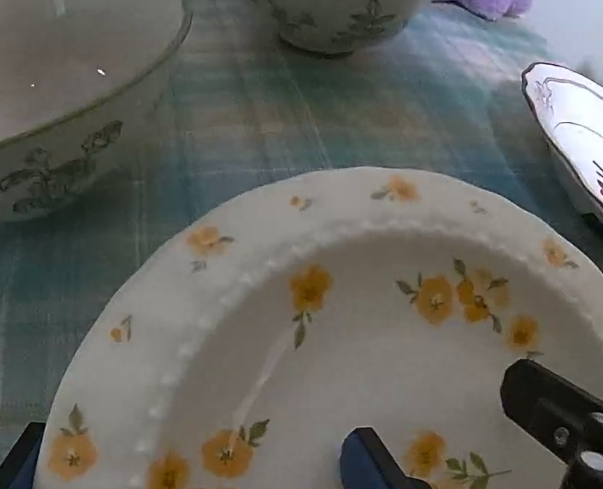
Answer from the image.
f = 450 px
the large grey bowl seen at x=17, y=90 camera distance: 154 mm
range to the spot at x=347, y=159: 200 mm
closer: the spot at x=29, y=206 or the spot at x=332, y=93: the spot at x=29, y=206
the spot at x=38, y=32 distance from viewpoint: 152 mm
closer to camera (the spot at x=483, y=135 vs the spot at x=295, y=303): the spot at x=295, y=303
